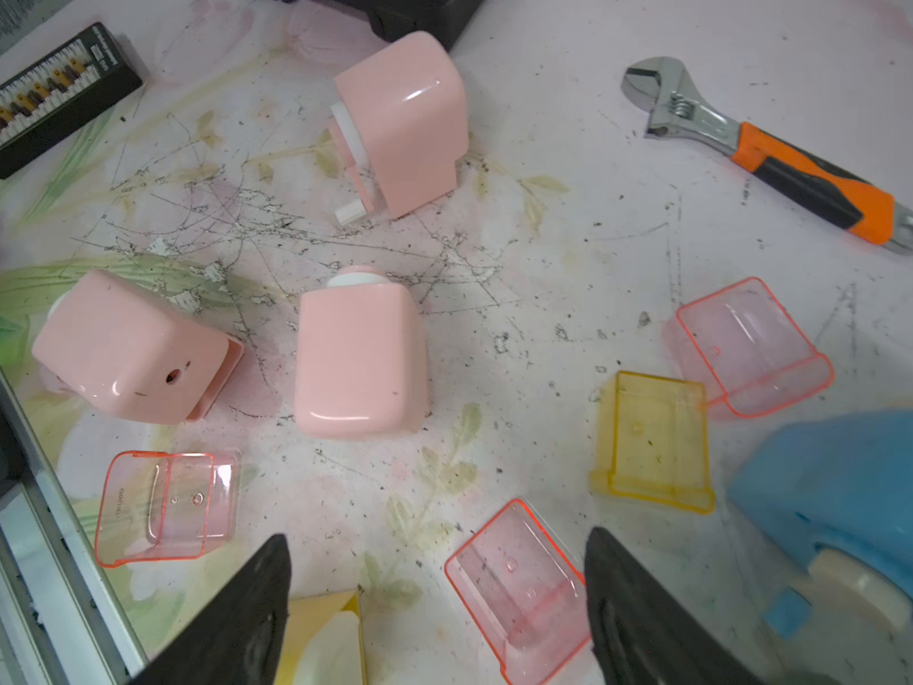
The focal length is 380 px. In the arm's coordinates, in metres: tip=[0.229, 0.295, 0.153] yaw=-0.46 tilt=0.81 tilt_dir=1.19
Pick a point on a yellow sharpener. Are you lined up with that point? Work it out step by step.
Yellow sharpener: at (323, 640)
Where the gripper would land if lowered vertically: (451, 514)
Error right in the image ≈ -0.049 m
Error up in the image ≈ -0.040 m
Image right, in the arm's axes = (cos(yaw), sin(yaw)) = (cos(-0.46), sin(-0.46)) = (0.896, -0.444)
Image up, in the arm's axes = (-sin(yaw), cos(yaw)) = (0.444, 0.896)
Move = error right × image right + error up × image up = -0.049 × (0.896, -0.444) + (-0.040) × (0.444, 0.896) = (-0.062, -0.014) m
Target = tip + move = (0.229, 0.295) + (-0.062, -0.014) = (0.167, 0.281) m
Length of the move = √((-0.062)² + (-0.014)²) = 0.064 m
Lined up (within 0.02 m)? 0.064 ≥ 0.02, so no
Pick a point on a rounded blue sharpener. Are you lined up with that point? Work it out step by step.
Rounded blue sharpener: at (868, 504)
Where the gripper would land if lowered vertically: (451, 514)
Error right in the image ≈ 0.152 m
Error up in the image ≈ 0.011 m
Image right, in the arm's axes = (cos(yaw), sin(yaw)) = (cos(-0.46), sin(-0.46)) = (0.896, -0.444)
Image up, in the arm's axes = (-sin(yaw), cos(yaw)) = (0.444, 0.896)
Move = error right × image right + error up × image up = 0.152 × (0.896, -0.444) + 0.011 × (0.444, 0.896) = (0.141, -0.058) m
Target = tip + move = (0.229, 0.295) + (0.141, -0.058) = (0.370, 0.237) m
Length of the move = √(0.141² + (-0.058)²) = 0.152 m
Lined up (within 0.02 m)? 0.152 ≥ 0.02, so no
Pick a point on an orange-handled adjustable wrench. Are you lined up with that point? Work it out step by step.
Orange-handled adjustable wrench: at (779, 160)
Where the gripper would land if lowered vertically: (451, 514)
Error right in the image ≈ 0.208 m
Error up in the image ≈ 0.196 m
Image right, in the arm's axes = (cos(yaw), sin(yaw)) = (cos(-0.46), sin(-0.46)) = (0.896, -0.444)
Image up, in the arm's axes = (-sin(yaw), cos(yaw)) = (0.444, 0.896)
Move = error right × image right + error up × image up = 0.208 × (0.896, -0.444) + 0.196 × (0.444, 0.896) = (0.273, 0.083) m
Target = tip + move = (0.229, 0.295) + (0.273, 0.083) = (0.502, 0.378) m
Length of the move = √(0.273² + 0.083²) = 0.285 m
Lined up (within 0.02 m)? 0.285 ≥ 0.02, so no
